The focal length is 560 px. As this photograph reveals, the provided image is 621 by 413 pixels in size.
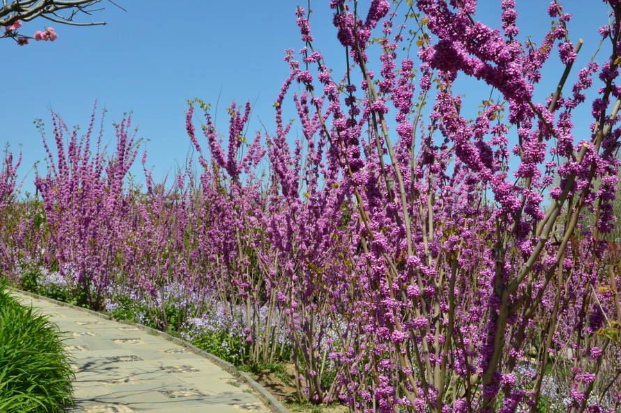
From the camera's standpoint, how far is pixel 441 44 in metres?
2.59

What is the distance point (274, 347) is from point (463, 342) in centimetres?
518

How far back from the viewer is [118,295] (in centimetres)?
1188

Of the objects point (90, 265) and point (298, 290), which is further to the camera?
point (90, 265)

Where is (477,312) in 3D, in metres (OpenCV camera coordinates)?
(1.04, 0.66, 3.49)

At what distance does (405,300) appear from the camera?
3.47 meters

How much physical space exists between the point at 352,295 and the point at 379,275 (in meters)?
2.04

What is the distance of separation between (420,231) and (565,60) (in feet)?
4.97

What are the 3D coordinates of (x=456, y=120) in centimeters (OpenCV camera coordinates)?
(75, -45, 290)

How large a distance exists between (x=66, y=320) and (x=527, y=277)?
9263mm

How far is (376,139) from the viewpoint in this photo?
3.53m

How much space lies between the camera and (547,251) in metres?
3.24

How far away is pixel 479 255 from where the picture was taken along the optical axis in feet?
18.2

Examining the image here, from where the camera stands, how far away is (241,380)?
730 centimetres

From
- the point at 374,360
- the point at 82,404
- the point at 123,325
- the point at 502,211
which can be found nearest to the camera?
the point at 502,211

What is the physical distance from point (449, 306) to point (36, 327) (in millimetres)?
5414

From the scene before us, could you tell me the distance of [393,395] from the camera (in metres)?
3.99

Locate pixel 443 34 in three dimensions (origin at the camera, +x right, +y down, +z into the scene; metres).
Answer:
(0.67, -0.86, 2.80)

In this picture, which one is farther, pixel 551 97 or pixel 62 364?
pixel 62 364

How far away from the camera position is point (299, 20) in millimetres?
3992

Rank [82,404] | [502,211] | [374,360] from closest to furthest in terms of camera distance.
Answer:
[502,211] → [374,360] → [82,404]

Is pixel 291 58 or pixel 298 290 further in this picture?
pixel 298 290

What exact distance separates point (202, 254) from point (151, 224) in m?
2.60
